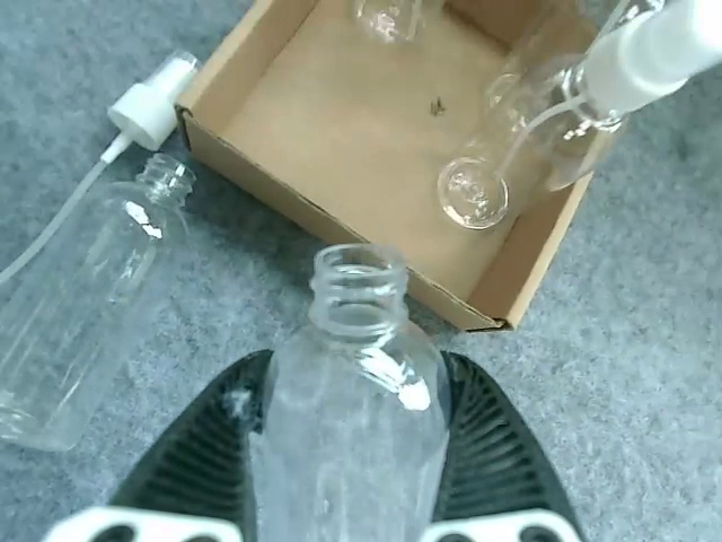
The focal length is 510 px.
1. From where the camera is, is point (251,428) the more distant one compared to point (683,93)? Answer yes or no.
no
2. From where the camera is, is point (646,224) the more distant one compared to point (547,232)? Answer yes or no.
yes
3. From where the camera is, is point (200,507) the more distant one compared to point (255,177)? Answer yes or no.
no
4. How far off is point (128,123) from whoever took this picture? In cm, please.
20.6 cm
5. Estimate how far point (683,93) lies from point (547,232) in the physical scene. In cm, please.
16.6 cm
